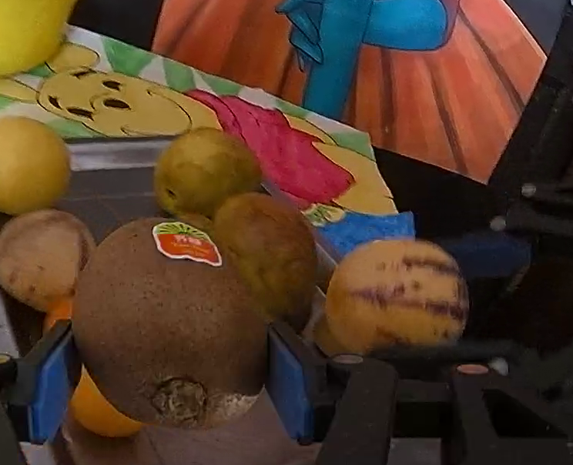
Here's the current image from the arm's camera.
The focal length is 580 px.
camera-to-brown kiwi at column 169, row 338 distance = 13 cm.
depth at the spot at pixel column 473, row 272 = 23 cm.
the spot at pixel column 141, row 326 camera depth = 13 cm.
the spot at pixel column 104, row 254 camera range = 14 cm.
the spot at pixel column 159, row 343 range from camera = 13 cm.
